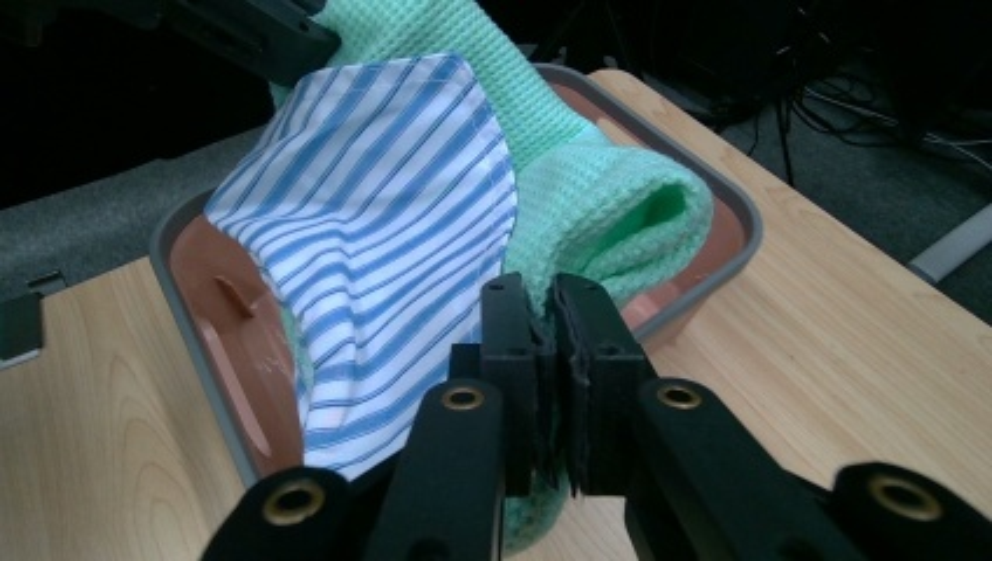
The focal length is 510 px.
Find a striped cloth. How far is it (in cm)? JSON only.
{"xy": [363, 204], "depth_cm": 14.9}
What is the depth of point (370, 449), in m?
0.097
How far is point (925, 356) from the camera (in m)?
0.318
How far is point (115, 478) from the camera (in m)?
0.263
